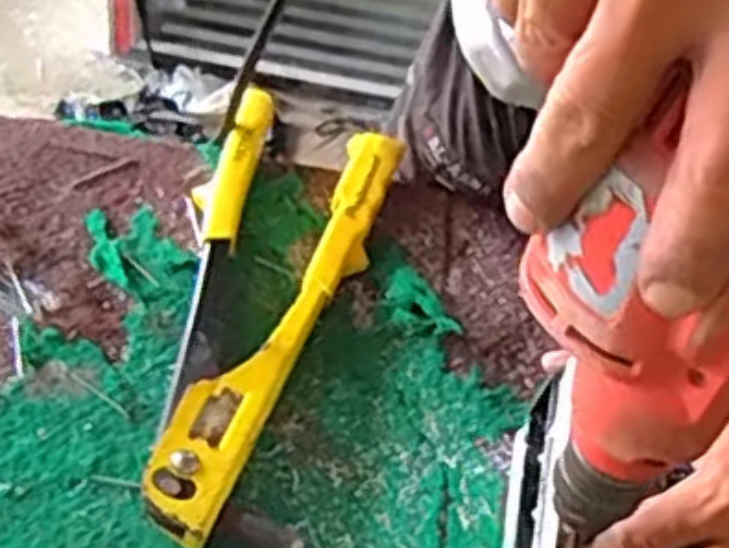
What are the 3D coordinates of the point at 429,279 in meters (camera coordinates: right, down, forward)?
(0.034, 0.004, 0.587)

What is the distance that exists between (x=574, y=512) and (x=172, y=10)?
124.7 centimetres

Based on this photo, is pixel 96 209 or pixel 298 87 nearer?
pixel 96 209

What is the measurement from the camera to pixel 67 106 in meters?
1.415

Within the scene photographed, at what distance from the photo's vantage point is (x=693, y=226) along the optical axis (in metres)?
0.261

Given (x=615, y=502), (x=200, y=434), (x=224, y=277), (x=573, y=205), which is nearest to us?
(x=573, y=205)

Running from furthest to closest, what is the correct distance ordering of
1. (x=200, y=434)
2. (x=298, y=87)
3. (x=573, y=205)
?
(x=298, y=87) → (x=200, y=434) → (x=573, y=205)

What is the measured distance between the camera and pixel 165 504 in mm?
479

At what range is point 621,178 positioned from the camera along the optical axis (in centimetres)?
28.9

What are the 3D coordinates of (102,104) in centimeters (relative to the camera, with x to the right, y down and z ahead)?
(-32.3, -20.8, 136.1)

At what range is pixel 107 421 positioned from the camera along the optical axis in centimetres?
52.1

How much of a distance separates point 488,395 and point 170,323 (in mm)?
163

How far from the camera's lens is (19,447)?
0.508 meters

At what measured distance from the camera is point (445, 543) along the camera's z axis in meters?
0.511

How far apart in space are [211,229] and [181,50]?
950 mm

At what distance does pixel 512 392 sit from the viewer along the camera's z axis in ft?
1.818

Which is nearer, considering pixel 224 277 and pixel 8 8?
pixel 224 277

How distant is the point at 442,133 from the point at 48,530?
11.06 inches

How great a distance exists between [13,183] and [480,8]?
265 millimetres

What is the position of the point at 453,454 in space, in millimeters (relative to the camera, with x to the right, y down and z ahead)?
(43, 88, 533)

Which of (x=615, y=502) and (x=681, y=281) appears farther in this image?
(x=615, y=502)

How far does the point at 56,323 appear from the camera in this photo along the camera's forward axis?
542 millimetres

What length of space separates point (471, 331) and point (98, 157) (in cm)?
22.3
